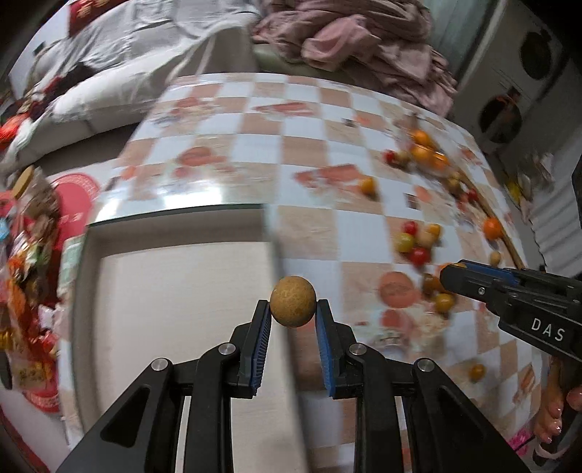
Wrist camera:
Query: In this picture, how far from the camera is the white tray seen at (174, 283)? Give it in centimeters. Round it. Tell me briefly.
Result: About 19 centimetres from the camera.
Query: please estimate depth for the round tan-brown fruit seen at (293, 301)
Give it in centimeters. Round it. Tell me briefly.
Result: 11 centimetres, roughly.
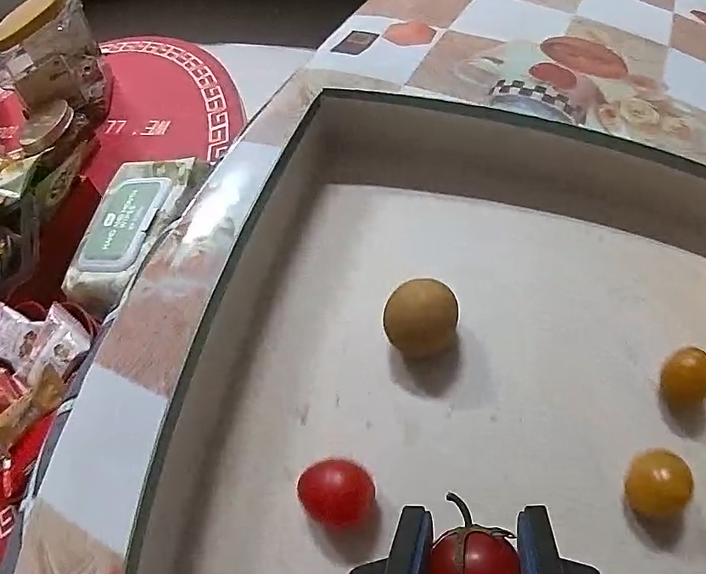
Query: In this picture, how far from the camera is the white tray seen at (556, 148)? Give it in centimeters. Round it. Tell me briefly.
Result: About 21 centimetres from the camera.
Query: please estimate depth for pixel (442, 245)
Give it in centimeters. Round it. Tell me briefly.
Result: 21 centimetres, roughly.
